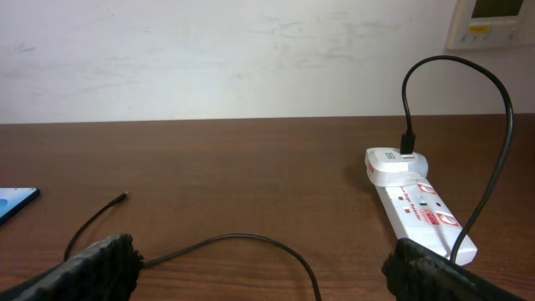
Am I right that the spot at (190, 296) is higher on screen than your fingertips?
no
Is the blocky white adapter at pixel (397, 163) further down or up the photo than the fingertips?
up
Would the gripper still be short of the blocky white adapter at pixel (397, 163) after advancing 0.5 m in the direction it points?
no
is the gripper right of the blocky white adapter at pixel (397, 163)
no
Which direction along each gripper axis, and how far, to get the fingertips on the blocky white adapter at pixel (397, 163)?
right: 0.165 m / down: 0.086 m / forward: 0.231 m
